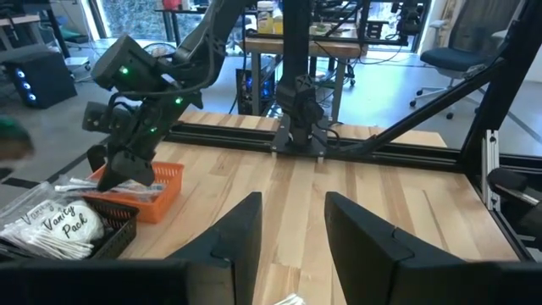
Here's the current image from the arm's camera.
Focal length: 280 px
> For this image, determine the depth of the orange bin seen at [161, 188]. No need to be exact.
19 in
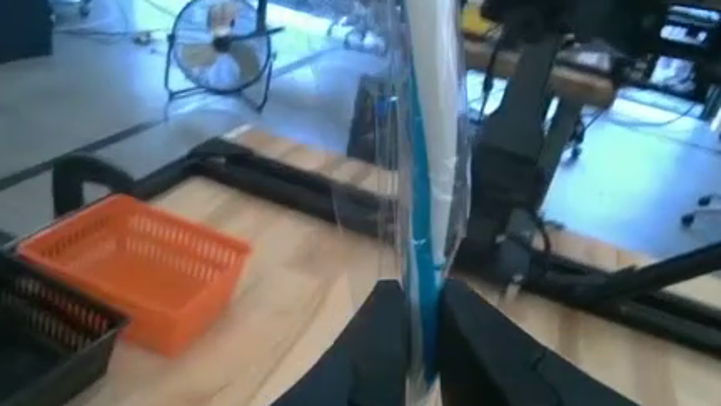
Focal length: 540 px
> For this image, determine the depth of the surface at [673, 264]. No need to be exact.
21 in
